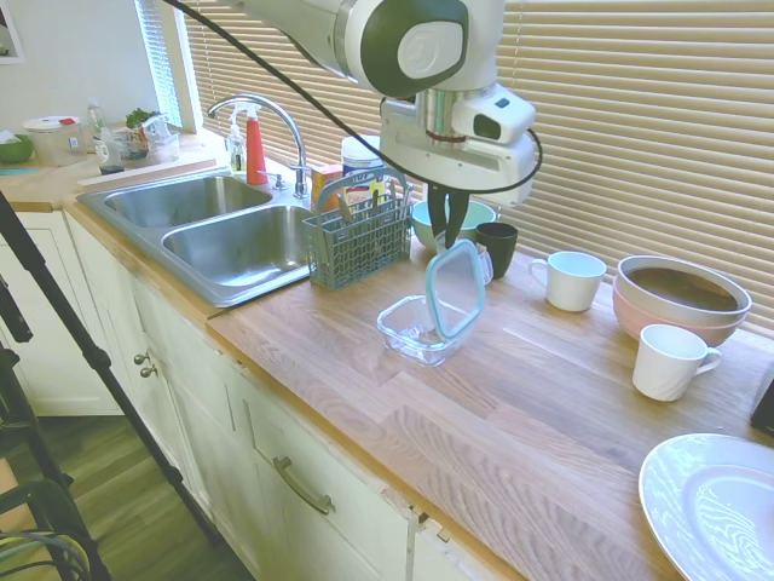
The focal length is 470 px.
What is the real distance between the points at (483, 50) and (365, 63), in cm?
13.0
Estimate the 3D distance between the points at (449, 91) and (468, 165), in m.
0.091
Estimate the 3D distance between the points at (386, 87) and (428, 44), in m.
0.050
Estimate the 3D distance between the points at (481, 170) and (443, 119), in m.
0.074
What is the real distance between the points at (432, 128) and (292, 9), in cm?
18.0
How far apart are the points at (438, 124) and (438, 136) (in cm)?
2.4
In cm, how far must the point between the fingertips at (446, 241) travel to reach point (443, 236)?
1.2
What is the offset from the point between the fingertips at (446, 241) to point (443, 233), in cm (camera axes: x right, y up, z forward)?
-0.7, 1.0, -1.3
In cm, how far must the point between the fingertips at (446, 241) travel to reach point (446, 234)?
2.4
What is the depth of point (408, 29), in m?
0.387
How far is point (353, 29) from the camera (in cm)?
40.2
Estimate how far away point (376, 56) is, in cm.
39.8
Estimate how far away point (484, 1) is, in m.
0.428
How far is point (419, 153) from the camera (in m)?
0.576
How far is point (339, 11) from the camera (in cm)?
41.8
